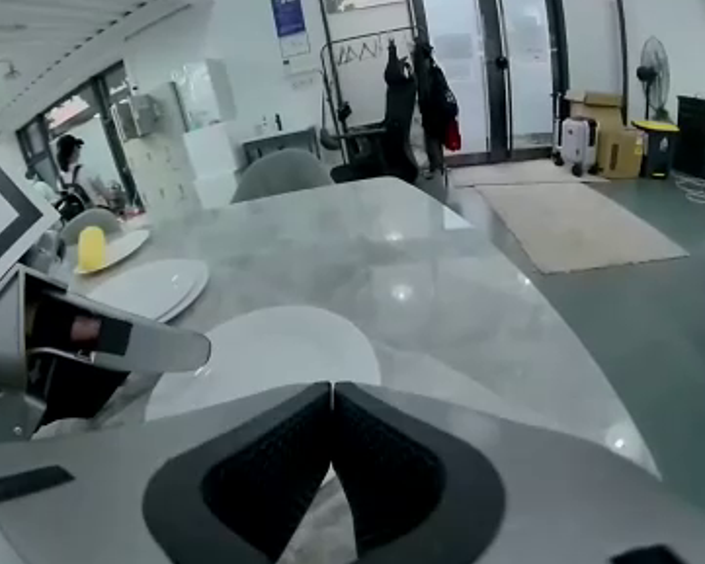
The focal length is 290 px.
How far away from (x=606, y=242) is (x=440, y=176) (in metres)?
1.77

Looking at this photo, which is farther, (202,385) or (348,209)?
(348,209)

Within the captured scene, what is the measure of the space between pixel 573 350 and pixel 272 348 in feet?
0.66

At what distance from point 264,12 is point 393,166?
2.25 m

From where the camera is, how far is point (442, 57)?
2.52 meters

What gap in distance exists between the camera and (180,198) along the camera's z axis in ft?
9.40

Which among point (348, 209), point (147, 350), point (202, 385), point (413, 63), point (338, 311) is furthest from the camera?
point (413, 63)

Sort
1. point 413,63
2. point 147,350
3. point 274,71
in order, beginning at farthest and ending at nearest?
point 274,71 → point 413,63 → point 147,350

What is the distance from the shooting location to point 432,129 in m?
2.54

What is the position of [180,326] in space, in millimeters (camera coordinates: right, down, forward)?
(-159, 45, 251)

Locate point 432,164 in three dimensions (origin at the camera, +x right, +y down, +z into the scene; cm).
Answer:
(84.1, -119.1, 283.8)

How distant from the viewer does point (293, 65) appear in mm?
2409

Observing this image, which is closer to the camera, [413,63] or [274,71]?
[413,63]

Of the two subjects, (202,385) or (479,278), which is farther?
(479,278)

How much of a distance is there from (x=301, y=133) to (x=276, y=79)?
645mm

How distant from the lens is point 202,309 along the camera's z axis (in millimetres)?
273

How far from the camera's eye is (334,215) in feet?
1.40

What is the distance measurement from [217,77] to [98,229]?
2.83 m

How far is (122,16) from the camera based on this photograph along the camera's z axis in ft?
6.39

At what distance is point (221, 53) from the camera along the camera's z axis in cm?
233.3

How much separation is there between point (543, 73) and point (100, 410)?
4.04 metres

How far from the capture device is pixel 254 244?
38.6 centimetres

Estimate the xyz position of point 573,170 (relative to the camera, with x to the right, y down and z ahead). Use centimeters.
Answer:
(219.4, -102.0, 240.2)
